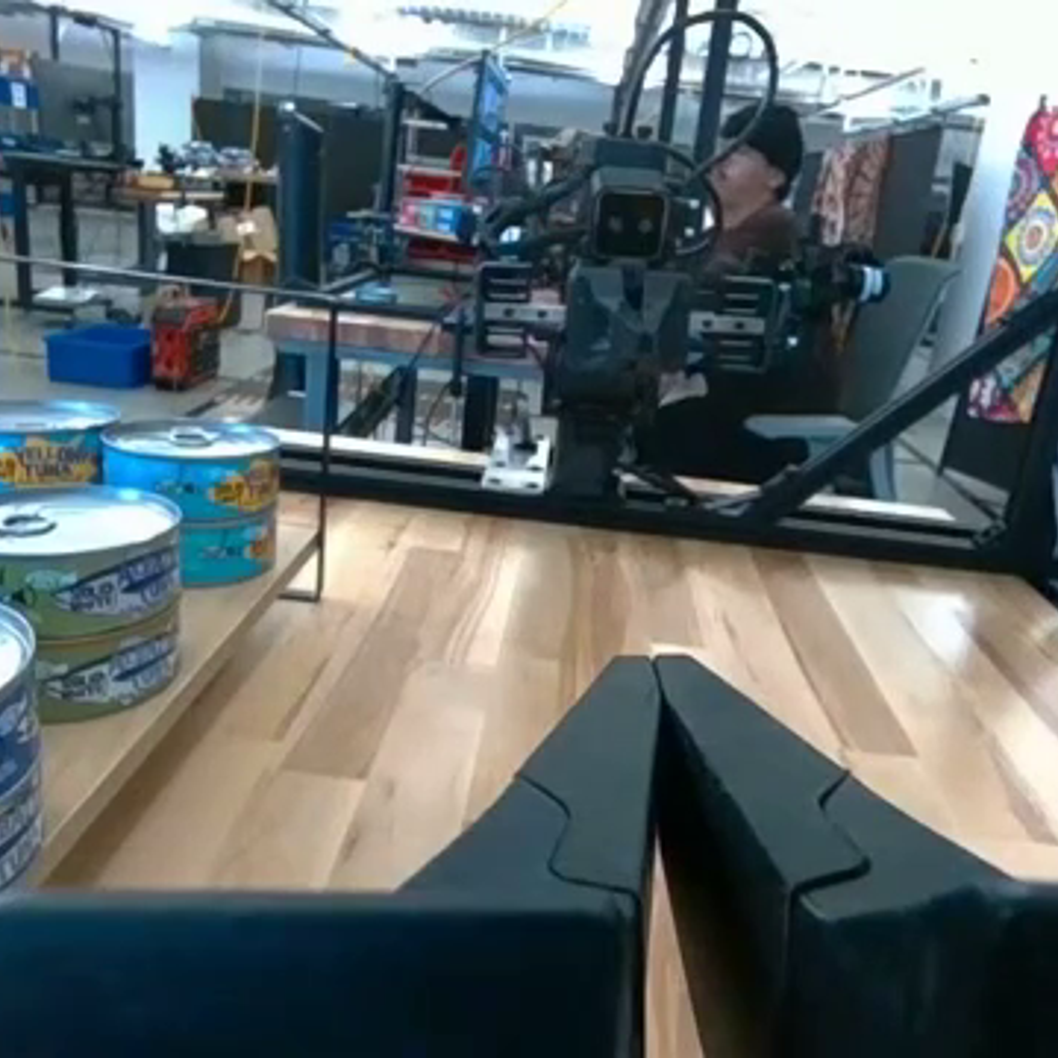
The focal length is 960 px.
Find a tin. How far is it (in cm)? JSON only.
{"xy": [198, 459], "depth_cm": 45.3}
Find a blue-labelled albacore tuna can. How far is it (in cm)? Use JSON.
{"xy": [10, 442], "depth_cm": 45.1}
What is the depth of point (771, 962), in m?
0.064
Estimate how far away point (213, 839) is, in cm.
36.2
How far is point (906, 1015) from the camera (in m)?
0.045
